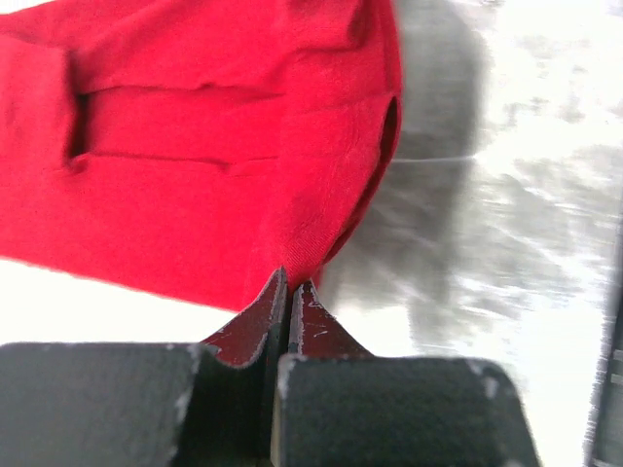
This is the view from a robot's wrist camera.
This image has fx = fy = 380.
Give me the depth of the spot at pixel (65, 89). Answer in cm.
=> 34.4 cm
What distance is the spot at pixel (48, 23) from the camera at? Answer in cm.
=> 38.5 cm
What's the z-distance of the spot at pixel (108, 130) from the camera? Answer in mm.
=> 337 mm
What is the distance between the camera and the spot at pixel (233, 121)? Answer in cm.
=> 27.7 cm
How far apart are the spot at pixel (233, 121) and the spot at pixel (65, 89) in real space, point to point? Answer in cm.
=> 18.7 cm
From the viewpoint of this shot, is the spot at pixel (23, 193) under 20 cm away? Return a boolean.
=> False
